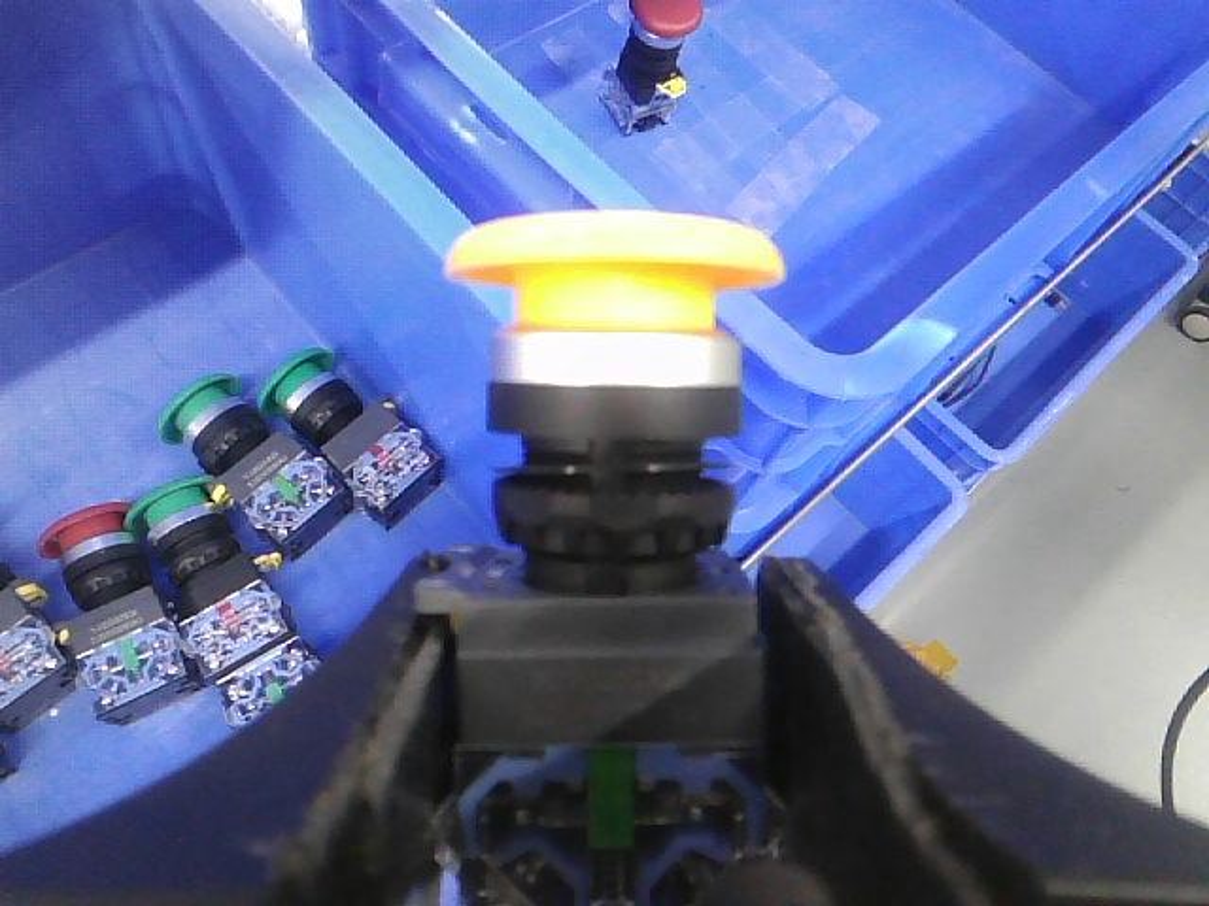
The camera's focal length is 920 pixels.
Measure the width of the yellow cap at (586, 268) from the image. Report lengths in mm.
11

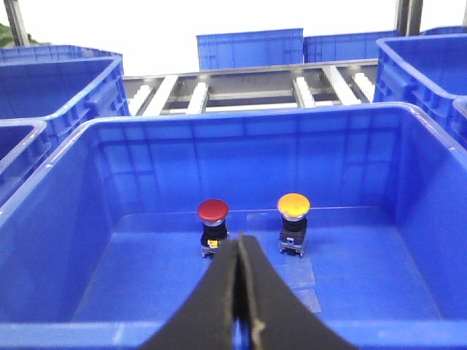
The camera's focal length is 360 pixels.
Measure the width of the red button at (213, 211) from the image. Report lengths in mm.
37

